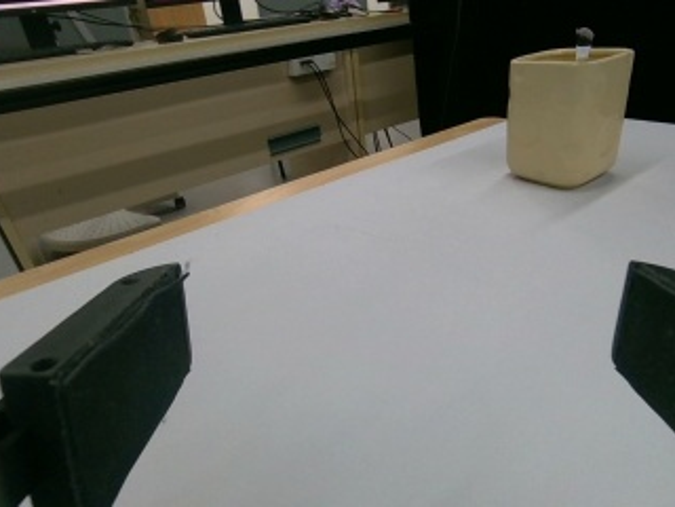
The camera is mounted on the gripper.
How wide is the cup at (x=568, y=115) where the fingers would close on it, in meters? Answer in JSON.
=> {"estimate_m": 0.099}
